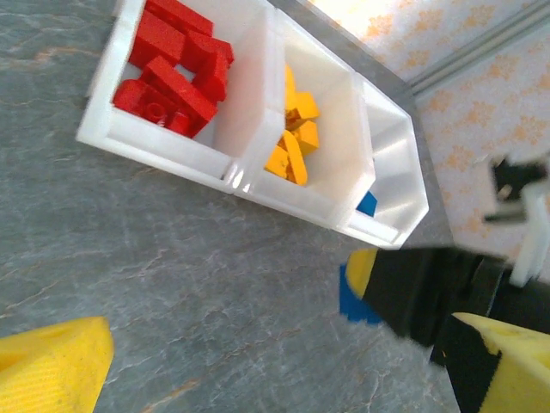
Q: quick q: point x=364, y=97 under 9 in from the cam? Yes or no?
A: no
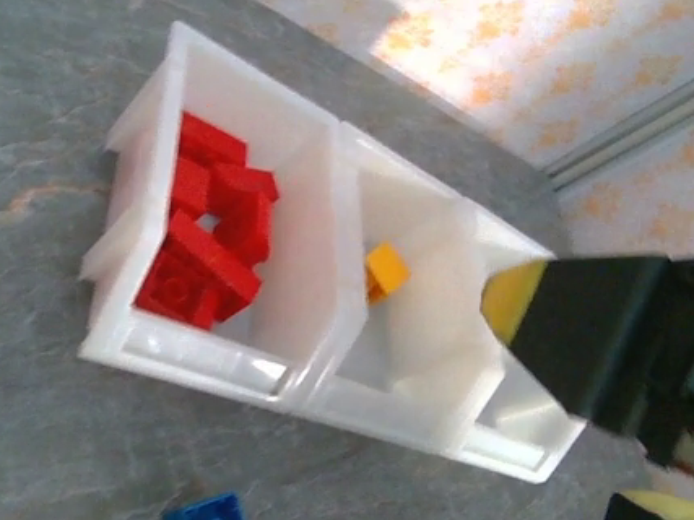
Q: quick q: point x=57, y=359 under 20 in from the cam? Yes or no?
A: yes
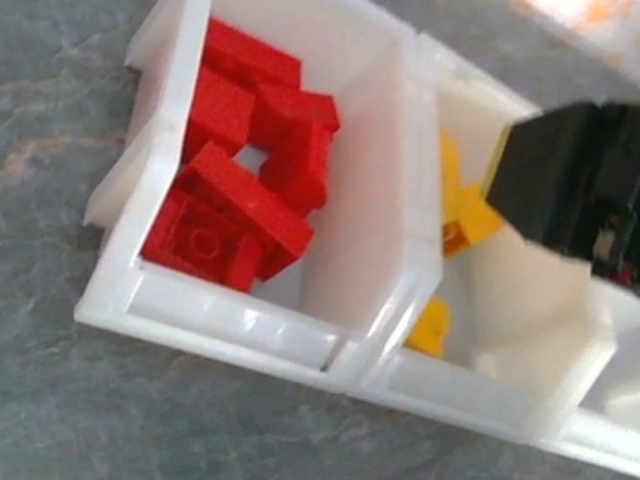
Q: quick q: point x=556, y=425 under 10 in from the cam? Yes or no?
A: no
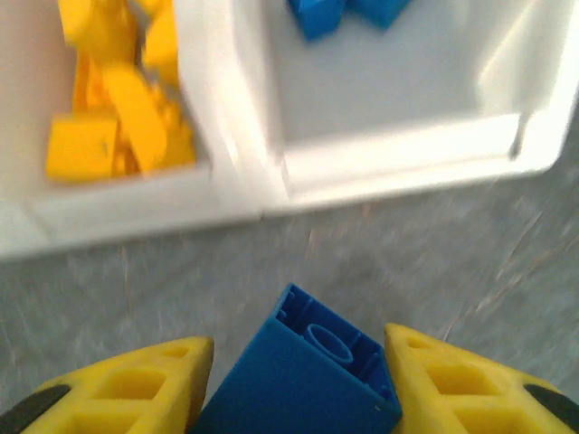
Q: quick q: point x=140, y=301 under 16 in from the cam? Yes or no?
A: yes
